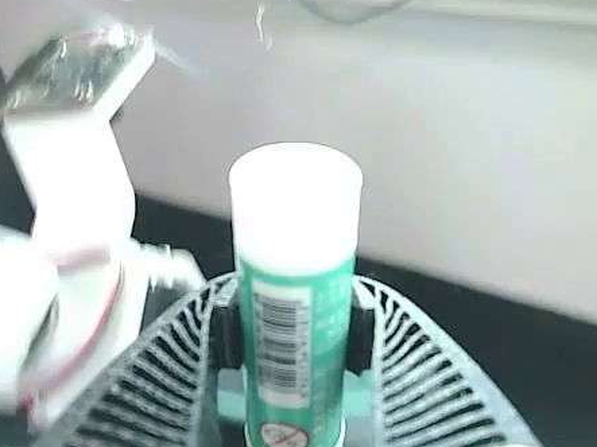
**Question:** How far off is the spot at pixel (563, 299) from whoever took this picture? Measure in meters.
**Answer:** 0.458 m

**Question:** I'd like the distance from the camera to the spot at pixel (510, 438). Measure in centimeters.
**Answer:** 8.6 cm

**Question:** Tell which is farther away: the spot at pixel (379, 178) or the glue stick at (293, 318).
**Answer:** the spot at pixel (379, 178)

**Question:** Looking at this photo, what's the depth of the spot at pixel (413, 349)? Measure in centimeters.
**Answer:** 10.7 cm

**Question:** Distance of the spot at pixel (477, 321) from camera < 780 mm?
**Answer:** yes

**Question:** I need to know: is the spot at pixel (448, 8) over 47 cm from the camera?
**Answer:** no

